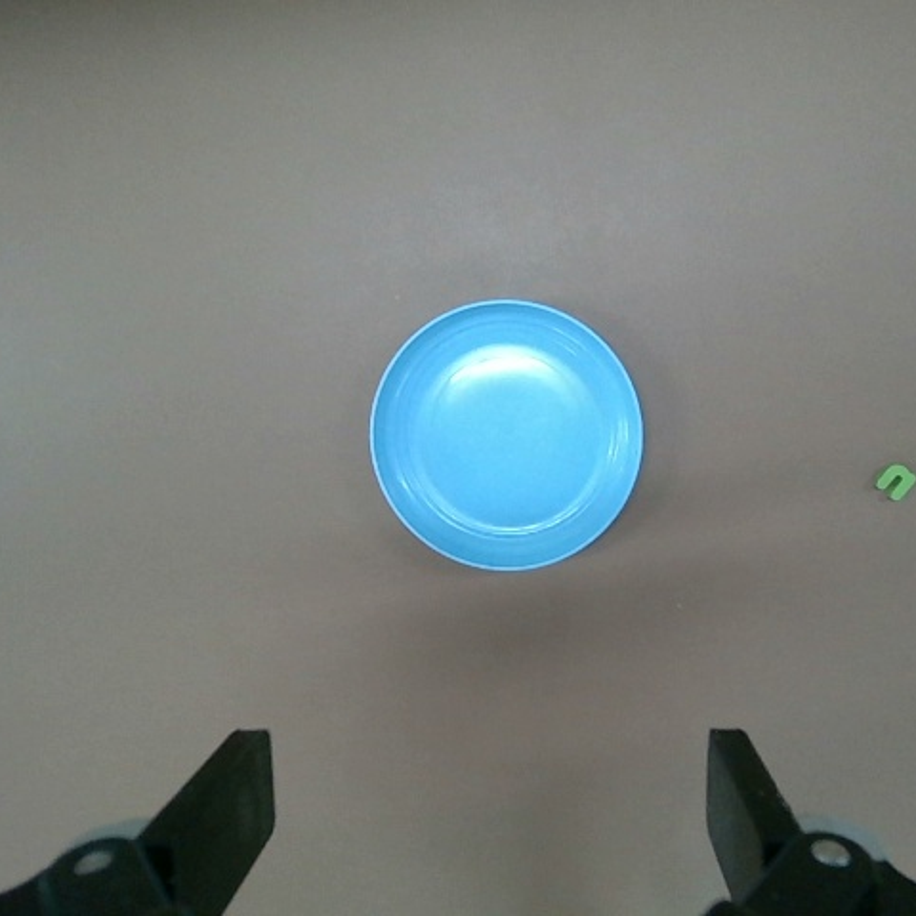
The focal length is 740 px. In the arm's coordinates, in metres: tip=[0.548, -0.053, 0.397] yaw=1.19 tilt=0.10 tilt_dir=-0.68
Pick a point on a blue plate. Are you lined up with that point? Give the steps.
Blue plate: at (504, 411)
Where the gripper would land: (539, 454)
Error right in the picture ≈ -0.025 m
Error up in the picture ≈ 0.033 m
Picture right, in the arm's axes = (cos(yaw), sin(yaw)) = (cos(1.19), sin(1.19)) = (0.372, 0.928)
Picture up, in the arm's axes = (-sin(yaw), cos(yaw)) = (-0.928, 0.372)
Move = error right × picture right + error up × picture up = -0.025 × (0.372, 0.928) + 0.033 × (-0.928, 0.372) = (-0.040, -0.011) m
Goal = tip + move = (0.548, -0.053) + (-0.040, -0.011) = (0.508, -0.064) m
Distance to move = √((-0.040)² + (-0.011)²) = 0.041 m
Lined up (within 0.02 m)? 0.041 ≥ 0.02, so no
